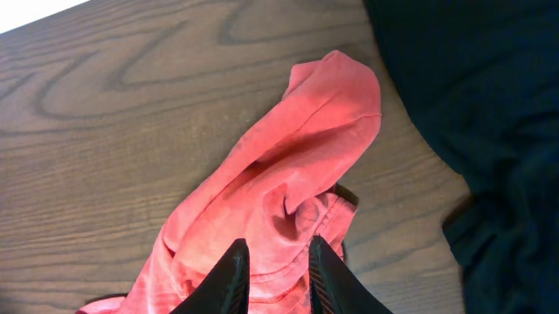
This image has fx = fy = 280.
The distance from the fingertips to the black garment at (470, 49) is 0.247 meters.
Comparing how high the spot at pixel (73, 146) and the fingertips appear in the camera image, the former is higher.
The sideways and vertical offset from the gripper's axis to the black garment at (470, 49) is 0.160 meters to the right and 0.055 meters up.
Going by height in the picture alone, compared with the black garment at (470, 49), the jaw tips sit lower.
